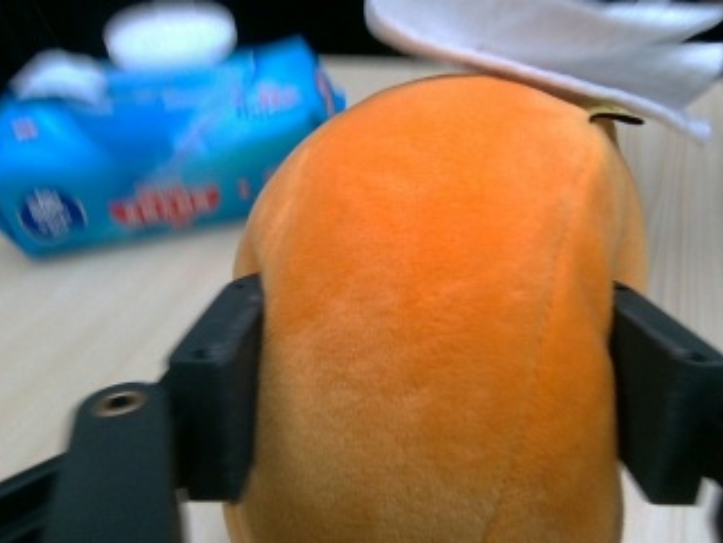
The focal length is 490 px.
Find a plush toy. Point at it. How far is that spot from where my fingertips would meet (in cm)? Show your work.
Where the fingertips would meet: pixel (421, 304), depth ≈ 11.4 cm
Plush toy: pixel (443, 238), depth ≈ 7.7 cm
Forward = object depth − fingertip depth = 7.7 − 11.4 = -3.7 cm
Right of the fingertips ≈ 0.0 cm
Down from the fingertips ≈ -1.3 cm
Total distance = √(forward² + right² + down²) = √((-3.7)² + 0.0² + (-1.3)²) = 3.9 cm
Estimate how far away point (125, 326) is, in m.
0.243
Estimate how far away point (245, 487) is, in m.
0.076
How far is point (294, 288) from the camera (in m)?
0.082
